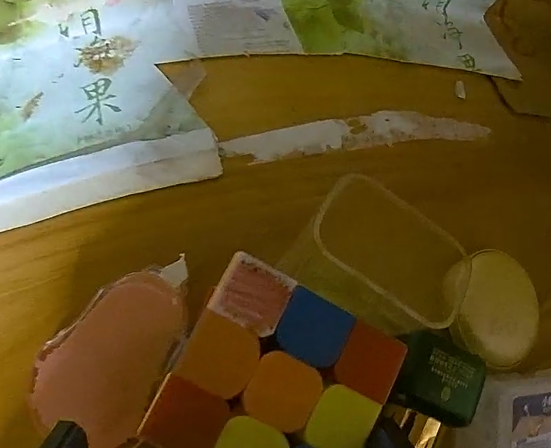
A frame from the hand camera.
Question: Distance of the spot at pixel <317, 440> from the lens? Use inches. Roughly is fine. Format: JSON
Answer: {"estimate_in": 4}

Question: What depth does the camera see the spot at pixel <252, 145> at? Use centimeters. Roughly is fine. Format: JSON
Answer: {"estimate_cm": 18}

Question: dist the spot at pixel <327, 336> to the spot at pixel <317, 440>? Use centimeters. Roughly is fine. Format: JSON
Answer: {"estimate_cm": 3}

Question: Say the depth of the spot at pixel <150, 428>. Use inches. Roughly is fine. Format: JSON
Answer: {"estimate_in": 3}

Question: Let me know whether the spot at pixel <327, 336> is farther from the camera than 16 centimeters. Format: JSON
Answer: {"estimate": false}

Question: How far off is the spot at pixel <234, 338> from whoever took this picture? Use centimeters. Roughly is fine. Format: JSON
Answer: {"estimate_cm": 10}

